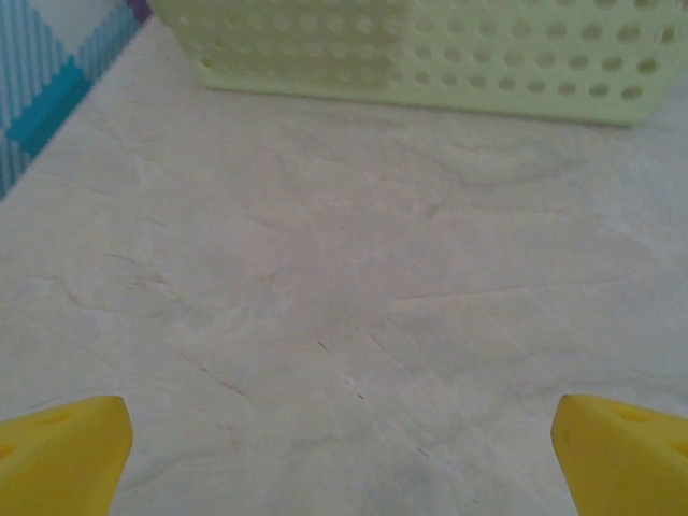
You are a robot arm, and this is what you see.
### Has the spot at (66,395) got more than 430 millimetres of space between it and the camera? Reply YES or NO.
NO

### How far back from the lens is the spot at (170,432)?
Approximately 178 millimetres.

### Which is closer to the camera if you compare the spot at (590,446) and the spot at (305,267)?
Should be the spot at (590,446).

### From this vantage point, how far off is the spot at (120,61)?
Roughly 311 millimetres from the viewpoint.

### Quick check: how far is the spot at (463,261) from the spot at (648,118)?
roughly 139 millimetres

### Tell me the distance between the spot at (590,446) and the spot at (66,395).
~207 millimetres

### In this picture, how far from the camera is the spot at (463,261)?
I'd say 201 millimetres.

